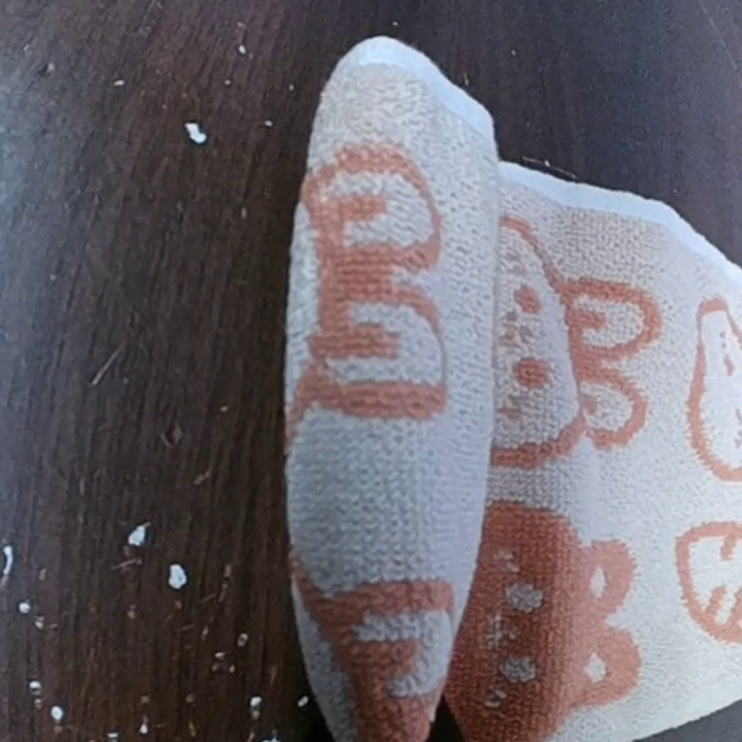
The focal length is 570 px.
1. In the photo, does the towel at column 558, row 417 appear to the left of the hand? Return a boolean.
false
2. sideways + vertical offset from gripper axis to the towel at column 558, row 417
right 1.4 in, then up 1.5 in
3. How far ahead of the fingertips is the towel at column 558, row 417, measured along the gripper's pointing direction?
roughly 1.5 in
